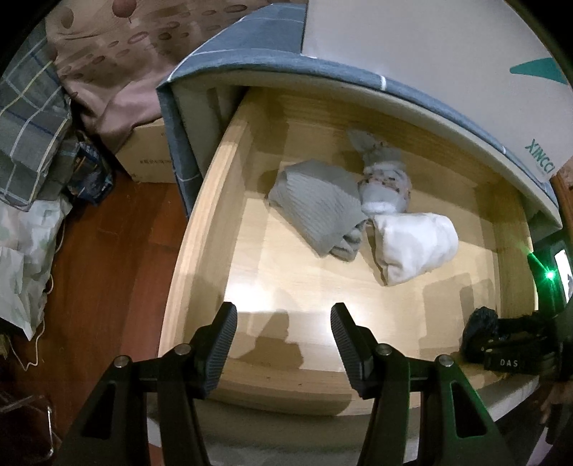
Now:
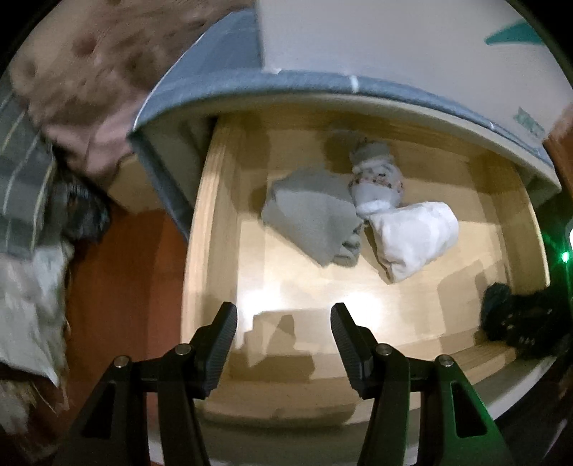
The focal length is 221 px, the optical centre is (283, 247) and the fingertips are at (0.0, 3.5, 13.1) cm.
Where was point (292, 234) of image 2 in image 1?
[296, 219]
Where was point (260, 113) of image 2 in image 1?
[286, 101]
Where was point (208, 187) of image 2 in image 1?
[223, 155]
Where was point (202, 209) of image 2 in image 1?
[214, 177]
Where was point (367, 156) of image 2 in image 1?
[380, 159]
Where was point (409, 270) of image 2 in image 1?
[405, 274]
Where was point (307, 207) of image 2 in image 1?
[315, 194]
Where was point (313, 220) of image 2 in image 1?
[319, 208]
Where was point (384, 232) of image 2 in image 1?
[386, 232]
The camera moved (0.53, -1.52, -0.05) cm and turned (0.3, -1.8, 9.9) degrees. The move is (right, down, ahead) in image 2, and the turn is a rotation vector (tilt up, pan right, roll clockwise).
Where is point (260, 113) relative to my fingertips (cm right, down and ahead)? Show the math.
Same point in image 1: (286, 101)
Lens distortion: too large to triangulate
Depth ≈ 22.2 cm
Right of the camera ≈ -2.7 cm
Down from the camera ≈ -15.5 cm
From the fingertips = (right, down, depth) - fingertips = (-2.7, -15.5, 22.2) - (0.0, 3.5, 13.1) = (-2.7, -19.0, 9.1) cm
Would the fingertips close on that exact spot? no
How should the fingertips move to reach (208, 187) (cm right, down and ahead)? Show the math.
Same point in image 1: (223, 155)
Lens distortion: too large to triangulate
Depth ≈ 15.2 cm
Right of the camera ≈ -5.5 cm
Down from the camera ≈ -4.4 cm
From the fingertips = (right, down, depth) - fingertips = (-5.5, -4.4, 15.2) - (0.0, 3.5, 13.1) = (-5.5, -7.9, 2.1) cm
Would the fingertips close on that exact spot? no
